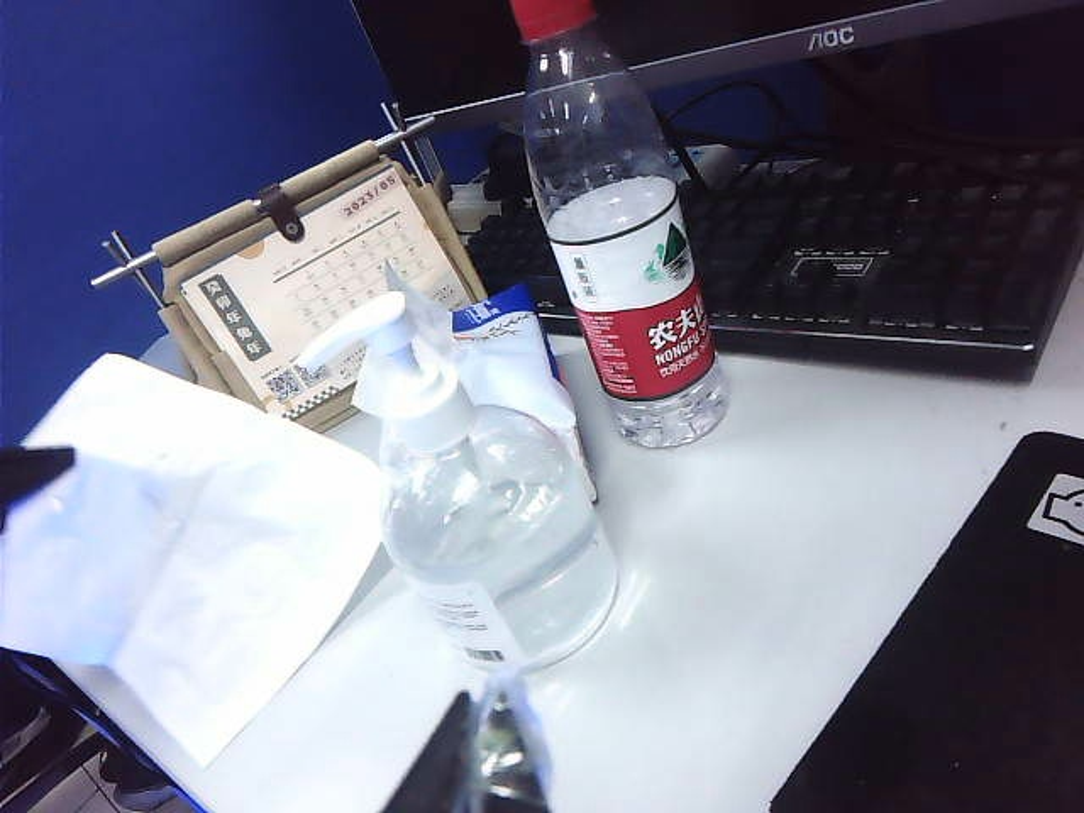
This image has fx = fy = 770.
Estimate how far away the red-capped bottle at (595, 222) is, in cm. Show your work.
Actual size: about 5.9 cm
Opposite edges: (549, 234), (677, 202)
Size in the image = sqrt((677 - 549)^2 + (234 - 202)^2) = 132 px
Distance from the camera = focal length * actual size / size in the image = 770 * 5.9 / 132 = 34.4 cm
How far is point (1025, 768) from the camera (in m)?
0.237
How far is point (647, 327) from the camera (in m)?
0.365
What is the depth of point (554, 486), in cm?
31.2
